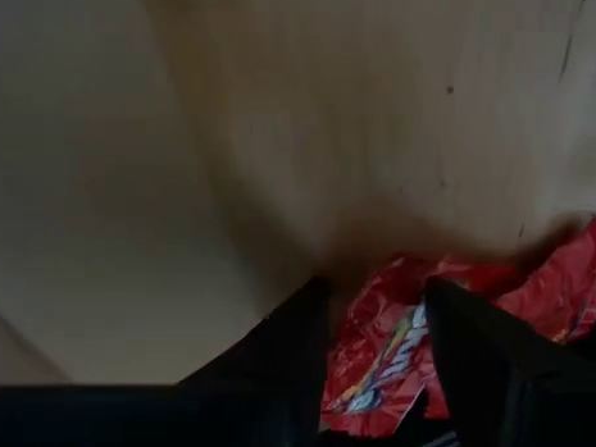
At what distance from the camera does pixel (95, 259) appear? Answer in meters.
Somewhere near 0.082 meters.
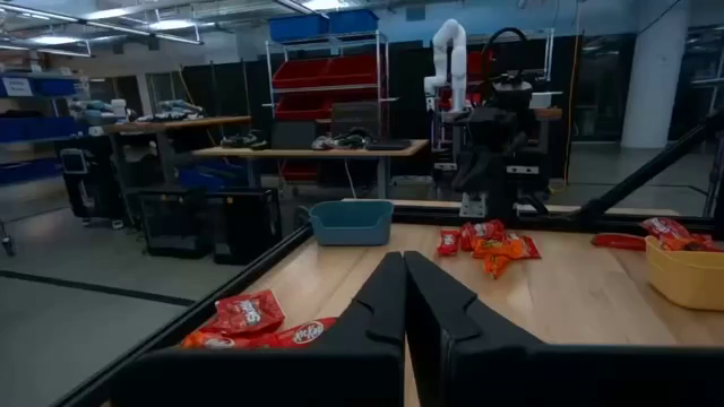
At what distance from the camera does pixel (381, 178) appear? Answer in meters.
Somewhere near 2.856 meters.
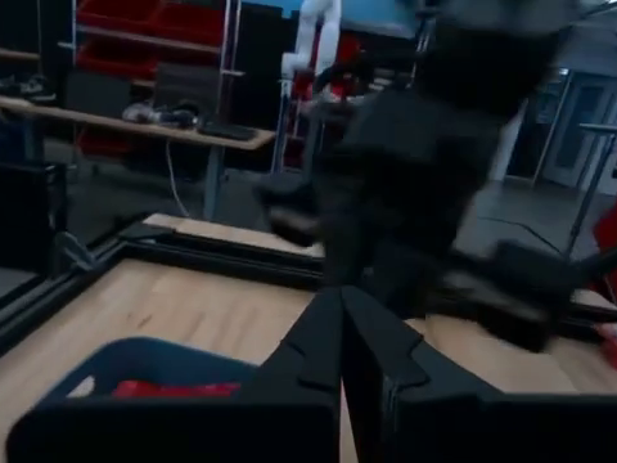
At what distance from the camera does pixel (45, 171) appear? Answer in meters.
Somewhere near 1.943 meters.
